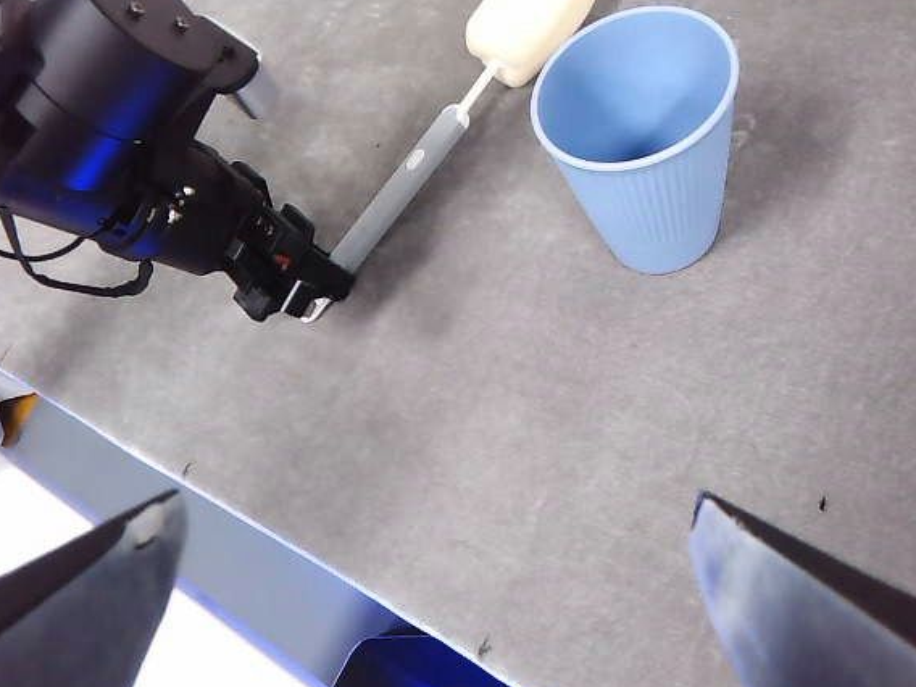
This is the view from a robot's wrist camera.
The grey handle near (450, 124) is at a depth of 43.6 centimeters.
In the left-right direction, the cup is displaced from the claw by 9.2 centimeters right.
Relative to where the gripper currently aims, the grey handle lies 0.5 centimeters right and 5.1 centimeters up.
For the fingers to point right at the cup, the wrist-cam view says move up.
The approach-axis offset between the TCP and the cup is 25.7 centimeters.
